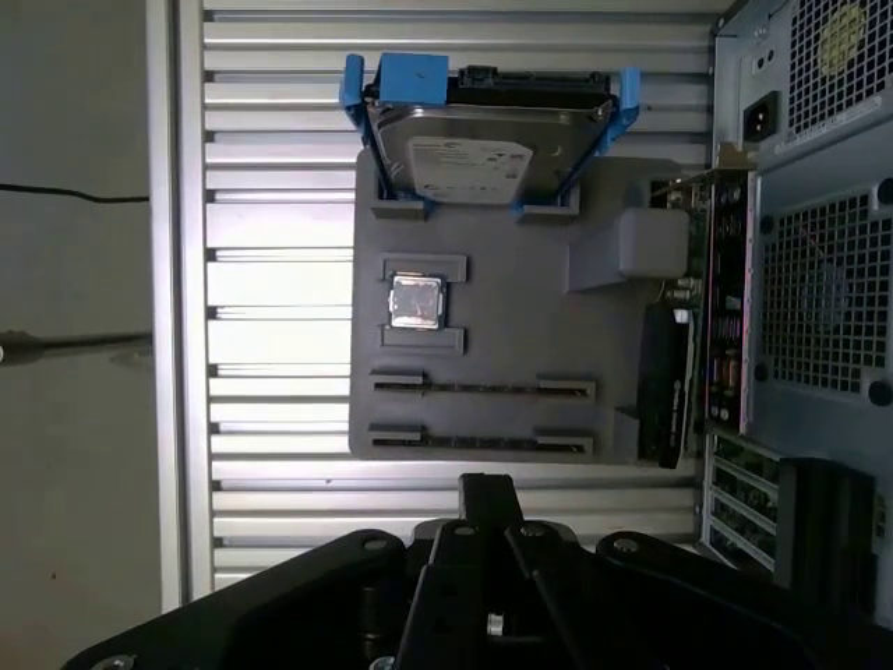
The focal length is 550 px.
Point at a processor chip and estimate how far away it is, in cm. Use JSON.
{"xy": [416, 302], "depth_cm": 35.5}
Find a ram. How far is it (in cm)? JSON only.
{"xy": [482, 443], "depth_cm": 36.9}
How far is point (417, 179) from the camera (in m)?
0.306
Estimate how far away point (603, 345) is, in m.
0.367
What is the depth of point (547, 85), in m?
0.216
